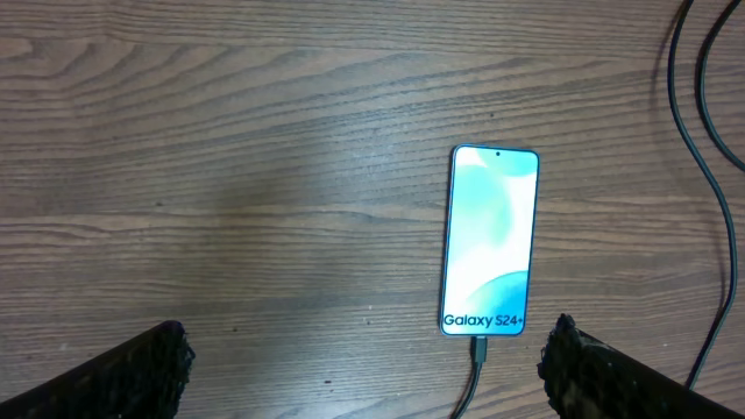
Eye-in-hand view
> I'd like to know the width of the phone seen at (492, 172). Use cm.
7.5cm
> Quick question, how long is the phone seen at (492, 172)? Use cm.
15.6cm
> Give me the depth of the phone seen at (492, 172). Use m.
0.308m
